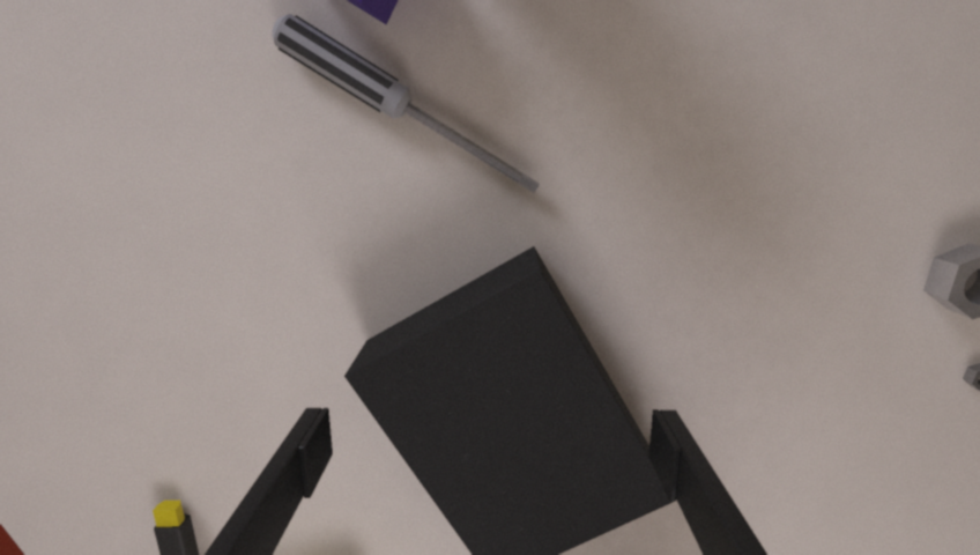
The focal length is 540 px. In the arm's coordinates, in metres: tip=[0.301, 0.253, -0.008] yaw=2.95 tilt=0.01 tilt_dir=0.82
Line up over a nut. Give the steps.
Nut: at (953, 278)
Where the gripper would land: (494, 332)
Gap right in the picture: about 0.232 m
Gap up in the picture: about 0.018 m
Picture right, in the arm's axes = (cos(yaw), sin(yaw)) = (cos(2.95), sin(2.95)) = (-0.982, 0.190)
Picture up, in the arm's axes = (-sin(yaw), cos(yaw)) = (-0.190, -0.982)
Move = gap right * picture right + gap up * picture up = 0.232 * (-0.982, 0.190) + 0.018 * (-0.190, -0.982) = (-0.231, 0.026) m
New position = tip + move = (0.301, 0.253) + (-0.231, 0.026) = (0.070, 0.279) m
Length of the move = sqrt((-0.231)^2 + 0.026^2) = 0.232 m
Lined up to begin with (within 0.02 m)? 0.232 >= 0.02, so no
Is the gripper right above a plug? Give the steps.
Plug: at (173, 530)
Where the gripper would land: (494, 332)
Gap right in the picture: about -0.196 m
Gap up in the picture: about -0.143 m
Picture right, in the arm's axes = (cos(yaw), sin(yaw)) = (cos(2.95), sin(2.95)) = (-0.982, 0.190)
Picture up, in the arm's axes = (-sin(yaw), cos(yaw)) = (-0.190, -0.982)
Move = gap right * picture right + gap up * picture up = -0.196 * (-0.982, 0.190) + (-0.143) * (-0.190, -0.982) = (0.220, 0.103) m
New position = tip + move = (0.301, 0.253) + (0.220, 0.103) = (0.521, 0.356) m
Length of the move = sqrt(0.220^2 + 0.103^2) = 0.243 m
Lined up (within 0.02 m)? 0.243 >= 0.02, so no
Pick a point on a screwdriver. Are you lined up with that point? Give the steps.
Screwdriver: at (372, 84)
Where the gripper would land: (494, 332)
Gap right in the picture: about -0.057 m
Gap up in the picture: about 0.112 m
Picture right, in the arm's axes = (cos(yaw), sin(yaw)) = (cos(2.95), sin(2.95)) = (-0.982, 0.190)
Picture up, in the arm's axes = (-sin(yaw), cos(yaw)) = (-0.190, -0.982)
Move = gap right * picture right + gap up * picture up = -0.057 * (-0.982, 0.190) + 0.112 * (-0.190, -0.982) = (0.035, -0.121) m
New position = tip + move = (0.301, 0.253) + (0.035, -0.121) = (0.336, 0.132) m
Length of the move = sqrt(0.035^2 + (-0.121)^2) = 0.126 m
Lined up (within 0.02 m)? 0.126 >= 0.02, so no
